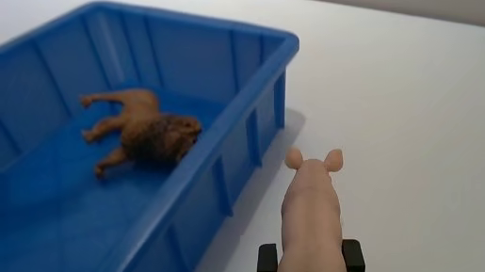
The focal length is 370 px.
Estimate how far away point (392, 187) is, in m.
0.26
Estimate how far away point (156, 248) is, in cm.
15.4
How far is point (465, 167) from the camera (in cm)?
27.8
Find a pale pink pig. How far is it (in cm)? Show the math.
Location: (310, 227)
Edges: (280, 235), (342, 239)
Apparent span = √((342 − 280)² + (239 − 235)²) = 62 px
Physical span ≈ 2.7 cm
Distance from the camera = focal length × physical span ÷ apparent span = 370 × 2.7 ÷ 62 = 16.1 cm
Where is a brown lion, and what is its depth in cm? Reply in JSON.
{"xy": [141, 132], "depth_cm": 24.5}
